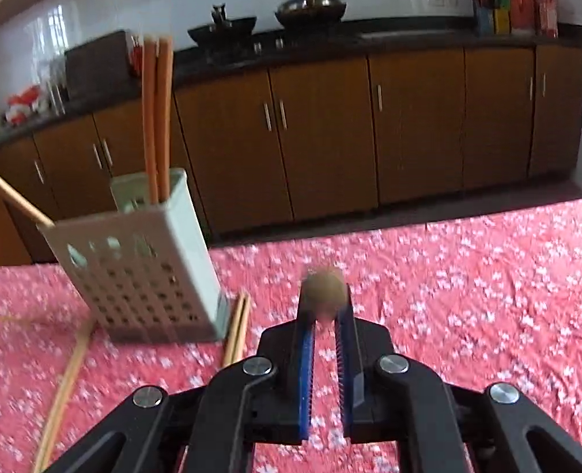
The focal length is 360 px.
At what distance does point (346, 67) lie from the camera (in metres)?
1.206

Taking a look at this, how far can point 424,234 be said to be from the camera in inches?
15.42

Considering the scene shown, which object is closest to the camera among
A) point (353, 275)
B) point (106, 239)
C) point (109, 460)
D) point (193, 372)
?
point (109, 460)

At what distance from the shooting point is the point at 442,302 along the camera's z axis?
0.989ft

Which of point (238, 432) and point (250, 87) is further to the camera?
point (250, 87)

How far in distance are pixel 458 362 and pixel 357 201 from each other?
132.4cm

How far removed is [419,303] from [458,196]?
147.4 centimetres

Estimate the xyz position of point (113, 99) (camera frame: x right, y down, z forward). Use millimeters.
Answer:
(-728, -529, 1232)

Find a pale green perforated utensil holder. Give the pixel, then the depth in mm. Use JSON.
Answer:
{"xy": [142, 260], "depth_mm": 256}

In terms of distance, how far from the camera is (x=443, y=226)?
1.313 ft

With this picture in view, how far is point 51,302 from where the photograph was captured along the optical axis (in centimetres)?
38.5

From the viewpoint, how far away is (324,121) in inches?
52.06

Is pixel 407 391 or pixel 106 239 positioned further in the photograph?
pixel 106 239

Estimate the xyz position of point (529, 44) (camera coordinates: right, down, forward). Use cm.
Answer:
(102.2, -82.1, 111.8)

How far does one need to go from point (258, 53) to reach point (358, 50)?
389 mm

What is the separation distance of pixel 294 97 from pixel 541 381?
1.251 m

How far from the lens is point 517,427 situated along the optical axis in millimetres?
53

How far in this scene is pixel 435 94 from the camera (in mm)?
1264

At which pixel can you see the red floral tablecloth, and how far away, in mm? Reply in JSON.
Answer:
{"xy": [528, 294], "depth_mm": 281}
